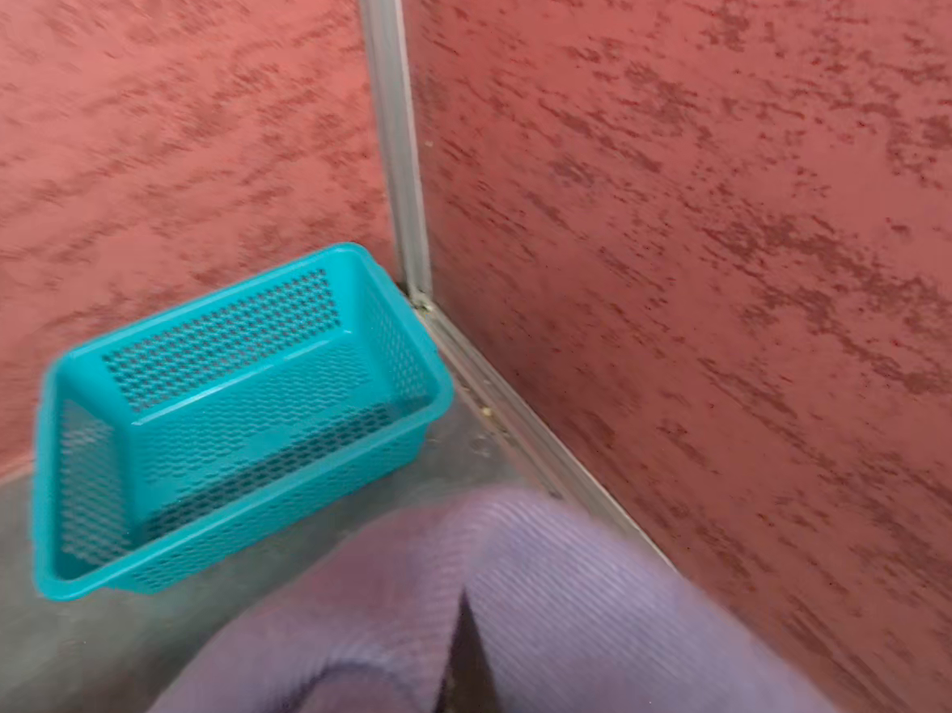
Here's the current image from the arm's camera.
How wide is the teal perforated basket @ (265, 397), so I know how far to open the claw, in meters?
0.252 meters
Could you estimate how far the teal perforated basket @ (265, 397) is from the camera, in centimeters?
63.6 centimeters
